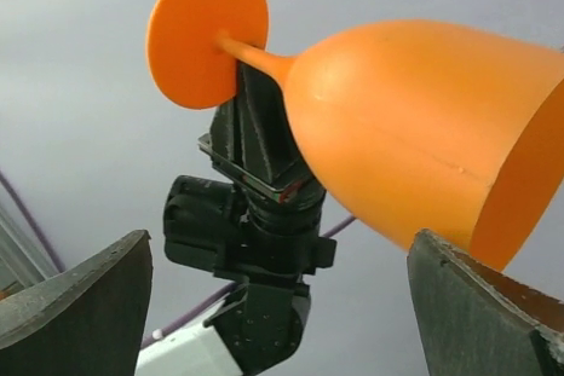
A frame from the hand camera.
<question>Could you estimate how far the disc at <211, 4> is from the fingertips of the gripper, in cm?</question>
<answer>17.0</answer>
